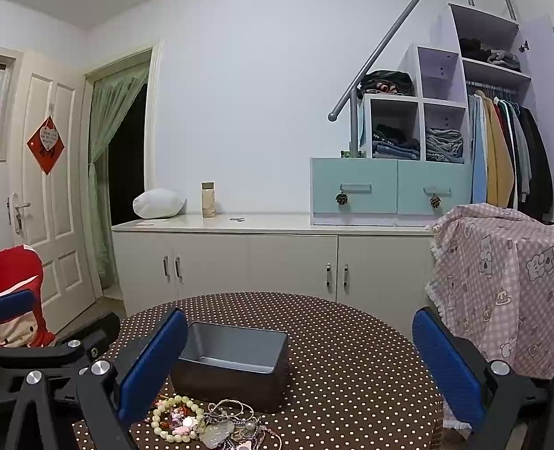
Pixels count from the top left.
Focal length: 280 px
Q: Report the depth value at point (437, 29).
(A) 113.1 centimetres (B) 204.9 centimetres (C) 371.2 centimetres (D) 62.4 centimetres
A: (A)
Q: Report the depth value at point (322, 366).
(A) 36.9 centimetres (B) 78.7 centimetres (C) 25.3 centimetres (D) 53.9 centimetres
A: (A)
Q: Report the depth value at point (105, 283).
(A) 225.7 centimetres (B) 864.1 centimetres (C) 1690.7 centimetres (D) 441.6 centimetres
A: (A)
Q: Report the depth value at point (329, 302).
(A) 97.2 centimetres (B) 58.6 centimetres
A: (B)
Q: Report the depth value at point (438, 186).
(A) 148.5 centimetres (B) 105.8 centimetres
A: (B)
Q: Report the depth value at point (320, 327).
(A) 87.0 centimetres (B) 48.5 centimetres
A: (B)
